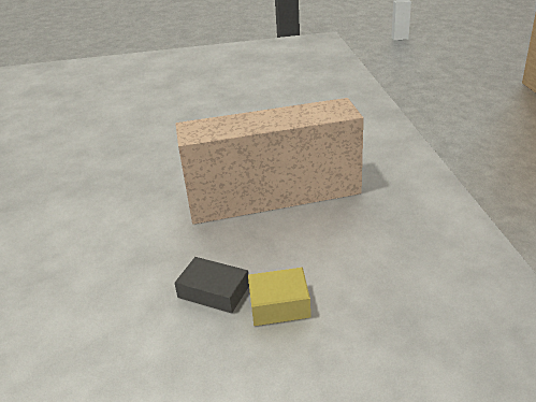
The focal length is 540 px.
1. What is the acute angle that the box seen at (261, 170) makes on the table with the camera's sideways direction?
Approximately 11°.
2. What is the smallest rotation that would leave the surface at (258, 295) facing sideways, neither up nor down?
Approximately 90°.
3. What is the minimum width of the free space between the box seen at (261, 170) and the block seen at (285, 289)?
Approximately 10.9 cm.
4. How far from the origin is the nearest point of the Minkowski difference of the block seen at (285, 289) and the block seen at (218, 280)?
Approximately 0.5 cm.
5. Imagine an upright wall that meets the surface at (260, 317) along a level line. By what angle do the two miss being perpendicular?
Approximately 90°.
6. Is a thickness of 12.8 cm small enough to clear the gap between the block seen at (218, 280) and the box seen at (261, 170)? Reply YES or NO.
NO.
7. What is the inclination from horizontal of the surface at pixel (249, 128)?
Approximately 1°.
